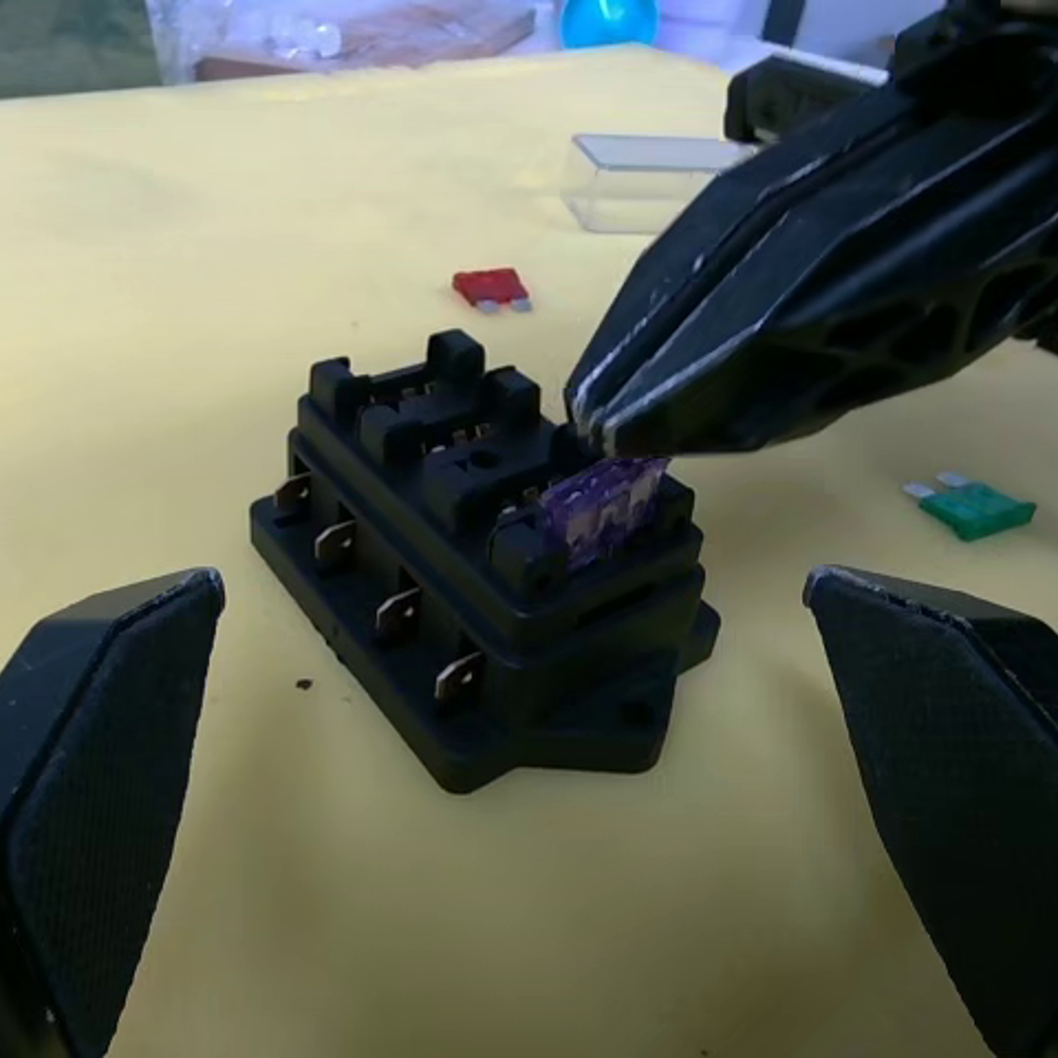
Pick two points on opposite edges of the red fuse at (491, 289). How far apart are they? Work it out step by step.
Actual size ≈ 2.1 cm
Opposite edges: (455, 292), (525, 287)
Size in pixels = sqrt((525 - 455)^2 + (292 - 287)^2) = 70 px
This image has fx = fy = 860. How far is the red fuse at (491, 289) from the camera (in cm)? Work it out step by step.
Depth = focal length * actual size / size in pixels = 860 * 2.1 / 70 = 25.8 cm
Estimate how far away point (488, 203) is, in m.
0.316
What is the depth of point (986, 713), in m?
0.071
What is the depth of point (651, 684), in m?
0.126
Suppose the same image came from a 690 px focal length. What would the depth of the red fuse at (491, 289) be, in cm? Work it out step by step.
Depth = focal length * actual size / size in pixels = 690 * 2.1 / 70 = 20.7 cm
